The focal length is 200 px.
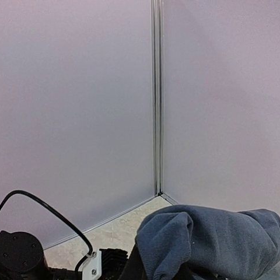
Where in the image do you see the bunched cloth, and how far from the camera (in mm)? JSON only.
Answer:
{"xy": [217, 239], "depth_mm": 83}

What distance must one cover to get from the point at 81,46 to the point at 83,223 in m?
0.641

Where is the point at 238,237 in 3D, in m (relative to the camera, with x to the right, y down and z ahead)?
(0.053, 0.053, 0.090)

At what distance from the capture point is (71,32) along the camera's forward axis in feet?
1.599

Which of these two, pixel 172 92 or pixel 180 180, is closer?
pixel 172 92

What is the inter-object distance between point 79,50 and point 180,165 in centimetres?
54.2

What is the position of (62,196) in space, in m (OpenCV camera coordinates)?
(-0.273, 0.195, 0.642)

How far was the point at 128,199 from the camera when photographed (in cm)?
84.1

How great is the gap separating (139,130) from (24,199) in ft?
1.586

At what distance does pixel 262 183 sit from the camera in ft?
1.557

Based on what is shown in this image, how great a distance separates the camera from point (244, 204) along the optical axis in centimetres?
54.1

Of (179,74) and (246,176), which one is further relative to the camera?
(179,74)

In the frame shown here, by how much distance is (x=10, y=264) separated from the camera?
0.158 metres

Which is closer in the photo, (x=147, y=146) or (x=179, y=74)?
(x=179, y=74)

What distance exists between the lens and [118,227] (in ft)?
2.351

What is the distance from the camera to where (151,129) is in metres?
0.794

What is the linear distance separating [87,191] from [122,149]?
206 mm

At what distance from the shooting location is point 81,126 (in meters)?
0.612
